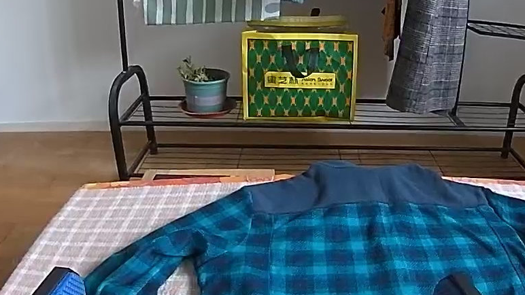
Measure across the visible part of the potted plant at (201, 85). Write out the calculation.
Real span ~ 12.9 cm
Edge pixels: (184, 83), (226, 88)
Apparent span = sqrt((226 - 184)**2 + (88 - 83)**2) = 42 px
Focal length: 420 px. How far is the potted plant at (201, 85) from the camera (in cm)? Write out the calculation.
Depth = focal length * real span / apparent span = 420 * 12.9 / 42 = 129.0 cm
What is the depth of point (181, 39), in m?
1.50
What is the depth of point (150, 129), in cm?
148.8
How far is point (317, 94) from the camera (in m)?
1.19
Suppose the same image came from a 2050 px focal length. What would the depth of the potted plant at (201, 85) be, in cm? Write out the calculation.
Depth = focal length * real span / apparent span = 2050 * 12.9 / 42 = 629.6 cm
